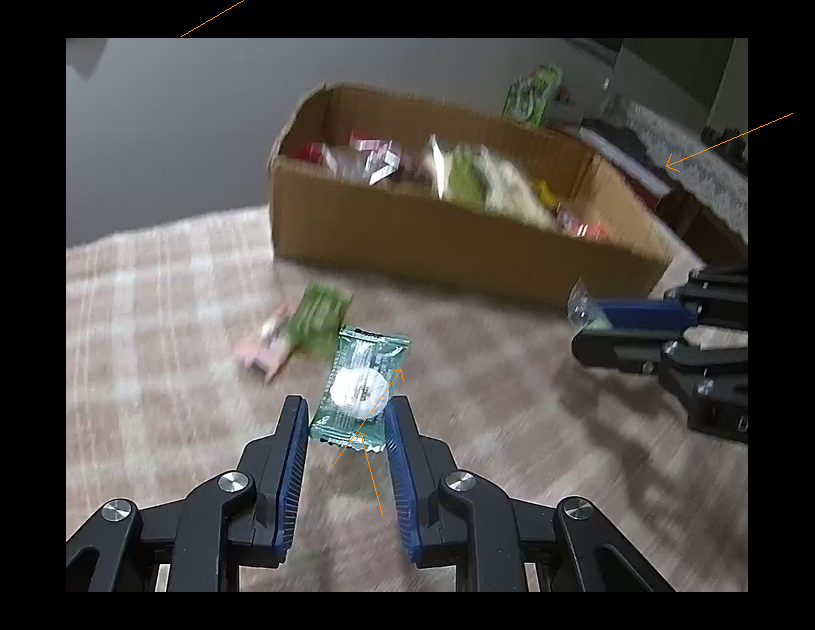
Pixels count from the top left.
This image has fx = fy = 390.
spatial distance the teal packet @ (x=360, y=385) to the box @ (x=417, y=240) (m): 0.100
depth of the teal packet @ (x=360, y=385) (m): 0.129
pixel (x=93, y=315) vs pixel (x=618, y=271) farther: pixel (x=618, y=271)
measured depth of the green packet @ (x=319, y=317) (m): 0.189
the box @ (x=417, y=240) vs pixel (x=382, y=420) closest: pixel (x=382, y=420)
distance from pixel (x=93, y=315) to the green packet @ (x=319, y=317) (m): 0.125
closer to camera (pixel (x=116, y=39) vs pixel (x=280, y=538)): pixel (x=280, y=538)
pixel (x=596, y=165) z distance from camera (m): 0.313
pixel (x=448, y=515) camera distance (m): 0.075
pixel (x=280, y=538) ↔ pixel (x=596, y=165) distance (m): 0.368
